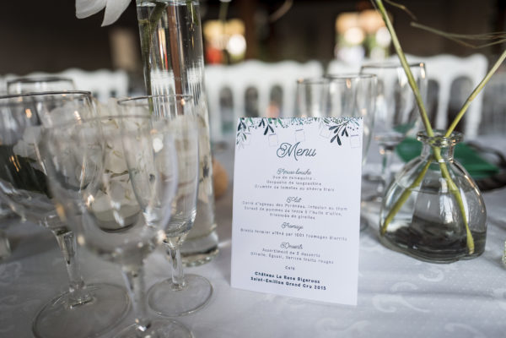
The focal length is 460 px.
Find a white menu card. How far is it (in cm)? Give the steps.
Location: (297, 208)
Edges: (297, 118), (300, 297)
Size in the image = sqrt((300 - 297)^2 + (297 - 118)^2) = 179 px
True size: about 14.5 cm
Depth = focal length * true size / size in the image = 460 * 14.5 / 179 = 37.3 cm
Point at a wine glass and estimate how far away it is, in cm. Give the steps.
Location: (182, 204)
Edges: (172, 96), (182, 314)
Size in the image = sqrt((182 - 172)^2 + (314 - 96)^2) = 218 px
True size: about 17.4 cm
Depth = focal length * true size / size in the image = 460 * 17.4 / 218 = 36.7 cm
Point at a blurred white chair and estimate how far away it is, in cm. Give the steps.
Location: (256, 84)
Edges: (207, 104), (322, 68)
Size in the image = sqrt((322 - 207)^2 + (104 - 68)^2) = 121 px
True size: about 36.1 cm
Depth = focal length * true size / size in the image = 460 * 36.1 / 121 = 137.2 cm
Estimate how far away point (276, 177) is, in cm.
38.0
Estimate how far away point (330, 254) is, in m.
0.367
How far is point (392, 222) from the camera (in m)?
0.433
